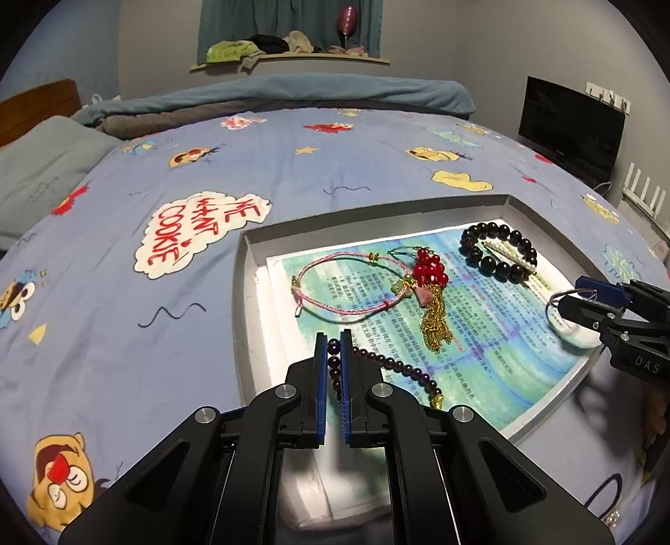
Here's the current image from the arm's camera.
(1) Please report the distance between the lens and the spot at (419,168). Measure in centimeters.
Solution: About 38.0 cm.
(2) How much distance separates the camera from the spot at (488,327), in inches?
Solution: Maybe 6.3 in.
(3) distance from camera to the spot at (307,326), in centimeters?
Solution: Depth: 16.3 cm.
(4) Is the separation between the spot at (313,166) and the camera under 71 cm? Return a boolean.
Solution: true
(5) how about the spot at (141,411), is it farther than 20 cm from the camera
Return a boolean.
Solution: false
